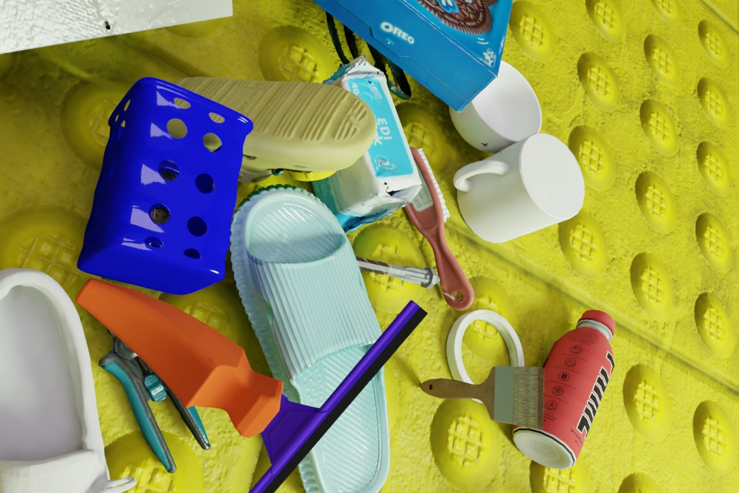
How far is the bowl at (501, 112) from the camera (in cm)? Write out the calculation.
Opposite edges: (465, 141), (529, 83)
Physical span ≈ 9.5 cm
Span in the image = sqrt((529 - 465)^2 + (141 - 83)^2) = 86 px
Focal length ≈ 630 px
Depth = focal length * physical span / span in the image = 630 * 9.5 / 86 = 69.6 cm
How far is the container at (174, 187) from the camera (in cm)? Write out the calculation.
Opposite edges: (191, 91), (146, 288)
Physical span ≈ 13.6 cm
Span in the image = sqrt((191 - 146)^2 + (288 - 91)^2) = 202 px
Depth = focal length * physical span / span in the image = 630 * 13.6 / 202 = 42.4 cm
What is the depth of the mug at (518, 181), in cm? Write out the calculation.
Opposite edges: (462, 218), (579, 164)
Physical span ≈ 13.3 cm
Span in the image = sqrt((579 - 462)^2 + (218 - 164)^2) = 129 px
Depth = focal length * physical span / span in the image = 630 * 13.3 / 129 = 65.0 cm
